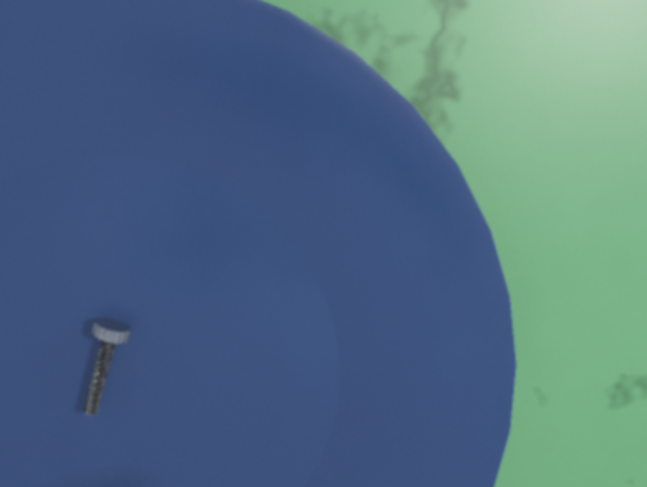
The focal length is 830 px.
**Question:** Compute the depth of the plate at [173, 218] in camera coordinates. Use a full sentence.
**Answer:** Along the camera's viewing axis, the plate at [173, 218] is 26.4cm out.

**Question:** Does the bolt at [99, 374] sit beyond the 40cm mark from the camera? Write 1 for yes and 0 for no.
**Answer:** 0

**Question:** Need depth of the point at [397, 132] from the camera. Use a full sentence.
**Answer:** The camera sees the point at [397, 132] at a depth of 25.1cm.

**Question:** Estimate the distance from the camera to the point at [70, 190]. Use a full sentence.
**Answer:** The point at [70, 190] has a depth from the camera of 26.0cm.

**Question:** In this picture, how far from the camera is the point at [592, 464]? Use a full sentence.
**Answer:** The camera's distance to the point at [592, 464] comes out to 29.6cm.

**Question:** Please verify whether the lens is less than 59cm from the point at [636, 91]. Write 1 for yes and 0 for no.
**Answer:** 1

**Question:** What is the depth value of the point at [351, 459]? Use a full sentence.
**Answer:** By my estimate, the point at [351, 459] is 28.2cm from the camera.

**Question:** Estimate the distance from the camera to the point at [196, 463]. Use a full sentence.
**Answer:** From the viewpoint of this photo, the point at [196, 463] is 28.2cm away.

